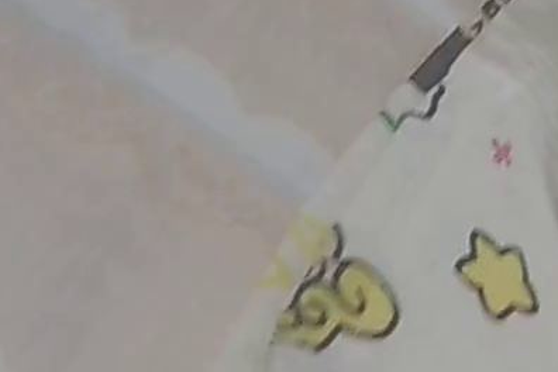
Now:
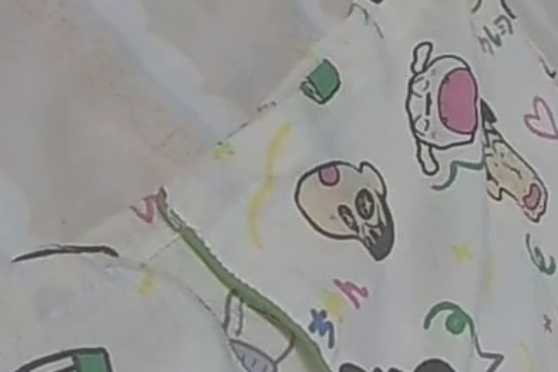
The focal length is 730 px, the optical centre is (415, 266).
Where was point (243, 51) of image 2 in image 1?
out of view
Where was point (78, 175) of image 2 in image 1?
out of view
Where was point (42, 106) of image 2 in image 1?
out of view
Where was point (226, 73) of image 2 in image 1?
out of view
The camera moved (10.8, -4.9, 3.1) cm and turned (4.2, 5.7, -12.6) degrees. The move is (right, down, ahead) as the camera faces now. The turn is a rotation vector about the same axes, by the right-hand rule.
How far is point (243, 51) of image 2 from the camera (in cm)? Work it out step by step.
Same point in image 1: out of view, so can't triangulate
Depth by eye ≈ 24.9 cm
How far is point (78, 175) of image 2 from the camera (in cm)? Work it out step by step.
Same point in image 1: out of view, so can't triangulate
Depth by eye ≈ 19.4 cm
